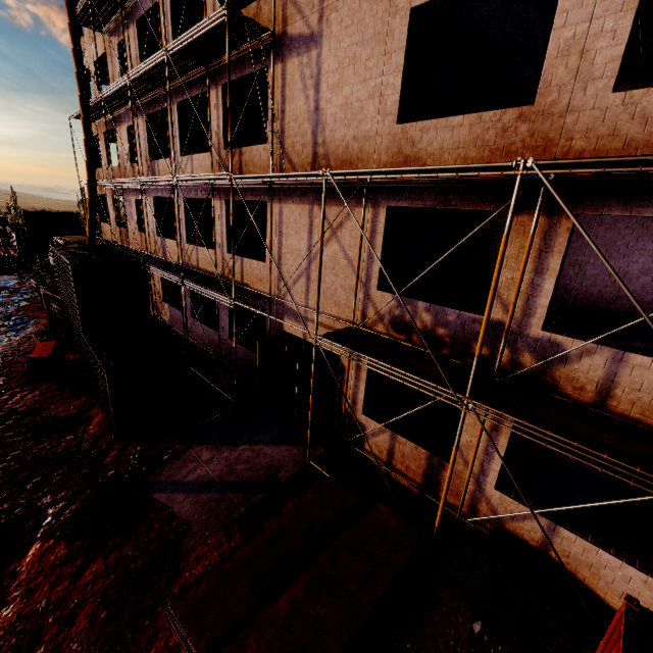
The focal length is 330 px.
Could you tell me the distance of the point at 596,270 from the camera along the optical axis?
11867 millimetres

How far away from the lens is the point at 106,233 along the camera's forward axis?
26531 mm

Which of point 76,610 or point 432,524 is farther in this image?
point 432,524

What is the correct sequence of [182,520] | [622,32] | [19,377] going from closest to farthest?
[622,32]
[182,520]
[19,377]

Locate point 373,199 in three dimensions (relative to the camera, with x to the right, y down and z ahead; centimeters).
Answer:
(124, -333, 855)

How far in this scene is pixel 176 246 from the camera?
17688 millimetres

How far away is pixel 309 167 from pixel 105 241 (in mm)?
22375

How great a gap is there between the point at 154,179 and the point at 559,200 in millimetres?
14955

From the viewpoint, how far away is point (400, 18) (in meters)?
7.22

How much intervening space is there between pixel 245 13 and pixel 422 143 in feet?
27.3

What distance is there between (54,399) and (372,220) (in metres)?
13.6

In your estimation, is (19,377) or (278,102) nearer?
(278,102)

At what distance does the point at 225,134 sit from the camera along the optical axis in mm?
12797

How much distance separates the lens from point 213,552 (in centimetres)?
730

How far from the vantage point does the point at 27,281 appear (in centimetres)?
2909

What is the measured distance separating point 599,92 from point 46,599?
13479 millimetres

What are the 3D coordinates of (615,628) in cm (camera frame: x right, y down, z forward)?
(411, 429, 464)

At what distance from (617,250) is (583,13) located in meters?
8.92

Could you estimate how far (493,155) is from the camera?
21.2 ft

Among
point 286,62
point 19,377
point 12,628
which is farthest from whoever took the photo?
point 19,377

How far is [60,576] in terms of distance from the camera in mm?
6758

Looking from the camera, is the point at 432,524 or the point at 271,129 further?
the point at 271,129

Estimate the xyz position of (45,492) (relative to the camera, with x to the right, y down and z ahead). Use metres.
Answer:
(-7.40, 4.36, 8.59)
